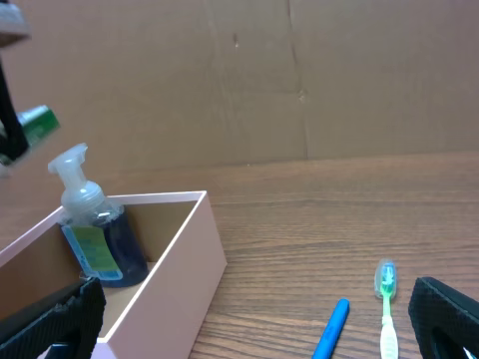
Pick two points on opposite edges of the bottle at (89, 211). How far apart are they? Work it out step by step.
Real span ≈ 16.9 cm
Edge pixels: (60, 155), (127, 285)
Apparent span = sqrt((127 - 60)^2 + (285 - 155)^2) = 146 px
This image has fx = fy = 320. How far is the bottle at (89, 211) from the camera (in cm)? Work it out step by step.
Depth = focal length * real span / apparent span = 320 * 16.9 / 146 = 37.0 cm
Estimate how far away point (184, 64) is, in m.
0.605
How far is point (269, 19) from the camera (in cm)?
53.5
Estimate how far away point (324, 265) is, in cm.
36.6
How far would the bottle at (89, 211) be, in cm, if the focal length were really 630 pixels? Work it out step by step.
Depth = focal length * real span / apparent span = 630 * 16.9 / 146 = 72.9 cm
